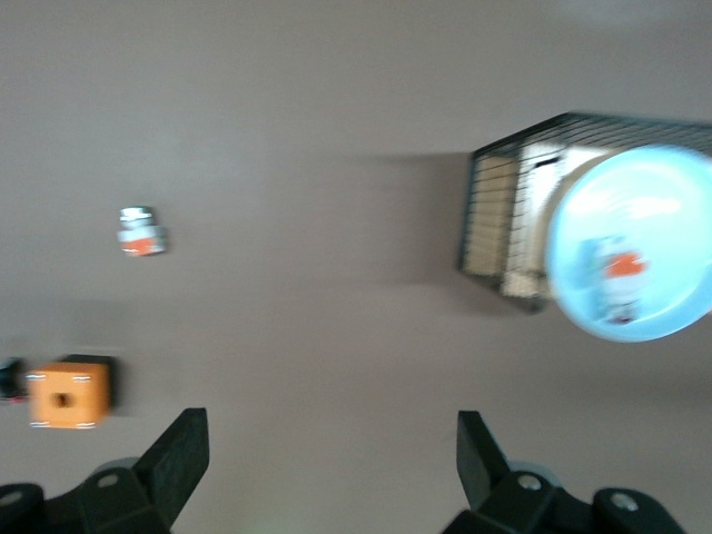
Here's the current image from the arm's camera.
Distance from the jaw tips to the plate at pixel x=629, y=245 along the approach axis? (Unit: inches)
Close to 10.1 in.
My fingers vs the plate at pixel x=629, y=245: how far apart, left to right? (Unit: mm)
Best guess: 270 mm right.
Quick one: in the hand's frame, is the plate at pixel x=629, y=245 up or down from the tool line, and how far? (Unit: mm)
Shift 66 mm up.
